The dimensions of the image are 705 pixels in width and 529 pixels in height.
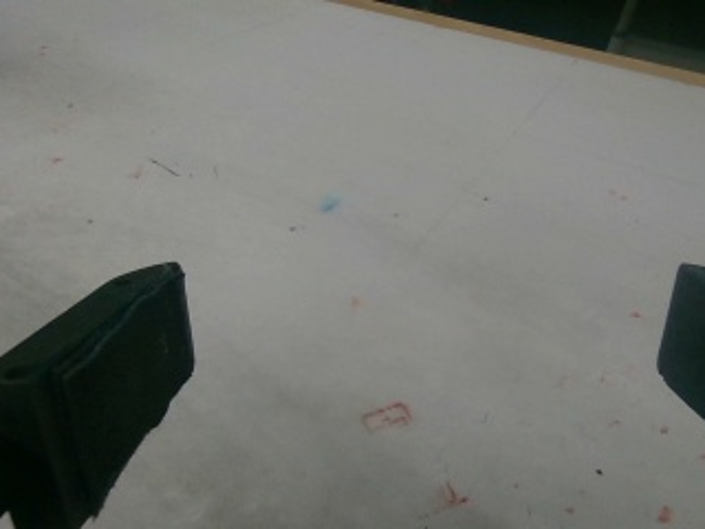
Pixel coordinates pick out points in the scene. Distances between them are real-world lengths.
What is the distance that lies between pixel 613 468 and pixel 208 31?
402 mm

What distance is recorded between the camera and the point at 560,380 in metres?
0.150

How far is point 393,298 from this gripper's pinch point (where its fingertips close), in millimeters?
65

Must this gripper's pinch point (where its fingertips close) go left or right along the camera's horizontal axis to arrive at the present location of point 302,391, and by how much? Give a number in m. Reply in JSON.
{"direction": "left", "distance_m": 0.031}

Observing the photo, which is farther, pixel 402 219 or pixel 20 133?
pixel 20 133

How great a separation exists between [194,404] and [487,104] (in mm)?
251

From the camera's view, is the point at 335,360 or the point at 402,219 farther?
the point at 402,219

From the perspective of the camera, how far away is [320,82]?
1.046 feet

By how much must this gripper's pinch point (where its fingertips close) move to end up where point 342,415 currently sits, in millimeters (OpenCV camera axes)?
(-19, 38, 30)

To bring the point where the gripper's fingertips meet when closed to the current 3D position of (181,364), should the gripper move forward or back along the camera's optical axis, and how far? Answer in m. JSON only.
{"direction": "back", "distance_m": 0.026}

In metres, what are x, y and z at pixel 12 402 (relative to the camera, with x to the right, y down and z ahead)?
(-0.037, 0.015, 0.054)

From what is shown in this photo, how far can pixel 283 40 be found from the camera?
377mm

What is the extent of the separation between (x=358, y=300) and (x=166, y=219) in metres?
0.094

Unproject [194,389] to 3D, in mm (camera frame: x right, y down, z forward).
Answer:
(-47, 38, 148)

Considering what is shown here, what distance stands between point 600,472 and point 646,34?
166.0 centimetres

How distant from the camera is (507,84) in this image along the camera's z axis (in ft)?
1.069

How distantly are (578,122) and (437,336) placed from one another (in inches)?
7.85

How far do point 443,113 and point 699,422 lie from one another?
0.211 metres

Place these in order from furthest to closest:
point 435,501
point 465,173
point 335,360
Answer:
1. point 465,173
2. point 335,360
3. point 435,501

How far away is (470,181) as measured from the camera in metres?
0.233

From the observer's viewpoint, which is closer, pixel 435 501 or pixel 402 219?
pixel 435 501

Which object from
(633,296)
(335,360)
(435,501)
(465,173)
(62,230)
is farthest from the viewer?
(465,173)

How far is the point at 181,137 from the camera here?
0.261m

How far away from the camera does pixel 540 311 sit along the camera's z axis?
0.171m

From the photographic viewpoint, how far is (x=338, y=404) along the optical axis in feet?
0.472

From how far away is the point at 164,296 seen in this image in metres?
0.080

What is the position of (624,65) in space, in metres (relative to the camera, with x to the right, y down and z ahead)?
(0.221, -0.162, 0.372)
